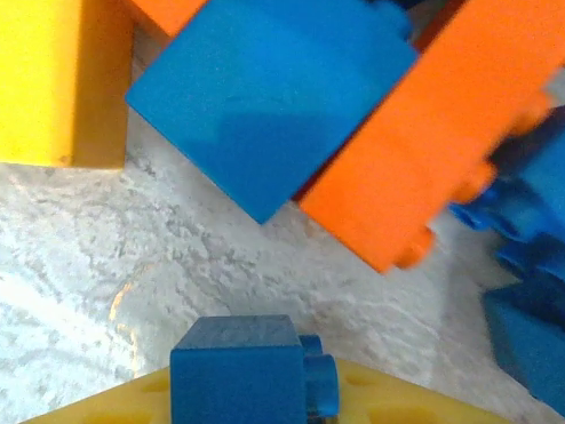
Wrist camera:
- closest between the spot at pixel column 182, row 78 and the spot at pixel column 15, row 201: spot at pixel column 182, row 78
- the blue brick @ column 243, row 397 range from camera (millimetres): 64
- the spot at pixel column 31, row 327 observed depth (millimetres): 104
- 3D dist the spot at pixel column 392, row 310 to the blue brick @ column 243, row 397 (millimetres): 56
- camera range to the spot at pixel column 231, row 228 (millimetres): 106
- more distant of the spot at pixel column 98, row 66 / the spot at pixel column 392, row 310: spot at pixel column 392, row 310
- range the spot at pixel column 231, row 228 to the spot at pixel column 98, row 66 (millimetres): 45
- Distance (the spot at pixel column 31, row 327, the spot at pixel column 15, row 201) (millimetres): 31
